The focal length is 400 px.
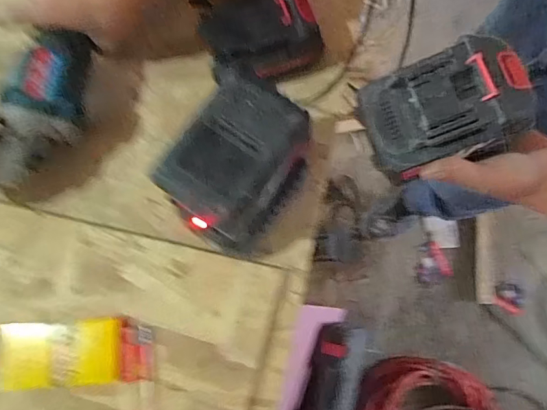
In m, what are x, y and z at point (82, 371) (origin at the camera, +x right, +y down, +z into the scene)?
(-0.169, 0.148, 0.378)

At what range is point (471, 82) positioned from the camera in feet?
0.862

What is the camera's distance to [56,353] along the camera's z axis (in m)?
0.382

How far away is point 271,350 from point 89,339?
16.8cm

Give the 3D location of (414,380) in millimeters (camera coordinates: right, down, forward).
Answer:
(396, 491, 1124)

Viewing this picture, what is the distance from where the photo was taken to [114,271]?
408 mm

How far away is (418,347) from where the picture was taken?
115.2cm

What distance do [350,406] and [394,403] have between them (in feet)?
0.483

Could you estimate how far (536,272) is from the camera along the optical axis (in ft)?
3.941

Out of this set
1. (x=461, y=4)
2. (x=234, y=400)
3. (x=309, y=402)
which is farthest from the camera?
(x=461, y=4)

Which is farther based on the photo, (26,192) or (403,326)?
(403,326)

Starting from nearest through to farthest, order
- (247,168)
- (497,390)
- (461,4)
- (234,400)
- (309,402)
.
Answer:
(247,168)
(234,400)
(309,402)
(497,390)
(461,4)

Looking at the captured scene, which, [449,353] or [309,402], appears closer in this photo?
[309,402]

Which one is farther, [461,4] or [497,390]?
[461,4]

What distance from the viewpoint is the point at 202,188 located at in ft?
0.930

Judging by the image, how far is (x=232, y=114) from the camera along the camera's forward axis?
291mm

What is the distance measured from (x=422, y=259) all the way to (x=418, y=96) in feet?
3.387

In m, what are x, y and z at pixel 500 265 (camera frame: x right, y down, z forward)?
(0.700, 0.186, 1.208)

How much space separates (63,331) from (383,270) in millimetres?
968

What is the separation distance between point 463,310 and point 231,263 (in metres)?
1.030

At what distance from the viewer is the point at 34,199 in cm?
43.2

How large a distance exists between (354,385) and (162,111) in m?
0.922

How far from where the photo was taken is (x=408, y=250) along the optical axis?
47.76 inches
